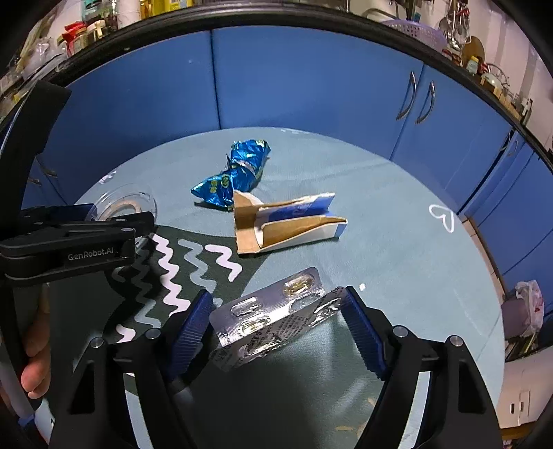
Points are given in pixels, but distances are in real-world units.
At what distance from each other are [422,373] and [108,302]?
244 mm

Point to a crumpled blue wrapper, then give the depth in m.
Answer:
(235,174), 0.173 m

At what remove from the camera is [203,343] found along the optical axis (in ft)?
0.380

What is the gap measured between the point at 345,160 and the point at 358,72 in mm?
174

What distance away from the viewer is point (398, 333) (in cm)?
6.9

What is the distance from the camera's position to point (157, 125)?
0.246 metres

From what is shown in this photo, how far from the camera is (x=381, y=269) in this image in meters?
0.151

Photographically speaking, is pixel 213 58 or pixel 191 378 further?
pixel 213 58

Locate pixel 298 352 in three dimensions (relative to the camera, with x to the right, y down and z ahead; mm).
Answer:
(13, 73, 116)

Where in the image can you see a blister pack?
[273, 317]

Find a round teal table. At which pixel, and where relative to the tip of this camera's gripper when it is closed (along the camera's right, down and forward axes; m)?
(397,214), offset (0.120, -0.056, 0.058)

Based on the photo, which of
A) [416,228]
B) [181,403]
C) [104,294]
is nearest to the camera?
[181,403]

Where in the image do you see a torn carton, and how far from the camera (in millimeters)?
(287, 224), 143 millimeters

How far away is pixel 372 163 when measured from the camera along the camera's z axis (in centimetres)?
23.7

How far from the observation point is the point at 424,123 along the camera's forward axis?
1.130 ft

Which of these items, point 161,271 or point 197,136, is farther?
point 197,136

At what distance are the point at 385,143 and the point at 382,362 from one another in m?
0.445

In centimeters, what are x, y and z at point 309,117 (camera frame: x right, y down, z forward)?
(5.4, -19.1, 30.7)

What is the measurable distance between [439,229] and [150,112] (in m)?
0.395

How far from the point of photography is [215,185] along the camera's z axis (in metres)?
0.172

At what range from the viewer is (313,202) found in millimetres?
156
